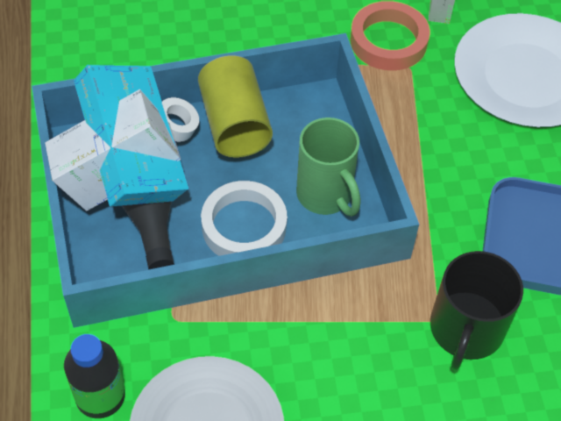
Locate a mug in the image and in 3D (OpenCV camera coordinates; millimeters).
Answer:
[325,179], at (52, -36, 1178)

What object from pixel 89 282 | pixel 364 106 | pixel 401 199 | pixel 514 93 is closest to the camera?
pixel 89 282

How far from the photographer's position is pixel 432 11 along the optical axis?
141.3 centimetres

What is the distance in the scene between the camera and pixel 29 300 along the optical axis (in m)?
2.220

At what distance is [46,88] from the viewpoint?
1.246 m

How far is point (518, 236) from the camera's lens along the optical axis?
1.230 m

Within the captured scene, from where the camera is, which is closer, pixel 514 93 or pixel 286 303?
pixel 286 303

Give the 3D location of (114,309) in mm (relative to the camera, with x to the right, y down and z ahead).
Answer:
(-185, 110, 1137)

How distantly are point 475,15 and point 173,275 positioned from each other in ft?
2.021

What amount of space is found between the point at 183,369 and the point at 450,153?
17.66 inches

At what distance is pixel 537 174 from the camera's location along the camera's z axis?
4.216 feet

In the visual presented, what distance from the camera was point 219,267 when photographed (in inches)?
44.08

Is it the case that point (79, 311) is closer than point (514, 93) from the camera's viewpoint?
Yes

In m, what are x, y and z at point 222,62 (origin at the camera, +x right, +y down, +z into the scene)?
(-0.071, -0.180, 1.240)

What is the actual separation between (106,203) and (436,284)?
1.341 ft

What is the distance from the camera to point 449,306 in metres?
1.081

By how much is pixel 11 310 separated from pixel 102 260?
1087mm

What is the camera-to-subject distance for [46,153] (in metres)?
1.191
